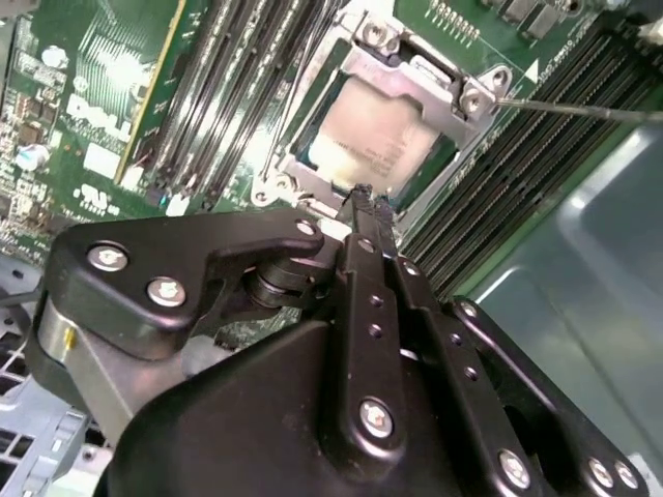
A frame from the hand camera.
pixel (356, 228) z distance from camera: 14 centimeters.
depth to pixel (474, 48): 15 centimeters.
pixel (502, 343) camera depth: 11 centimeters.
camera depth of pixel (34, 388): 22 centimeters.
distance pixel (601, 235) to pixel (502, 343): 9 centimeters.
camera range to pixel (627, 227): 16 centimeters.
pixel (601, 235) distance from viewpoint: 17 centimeters.
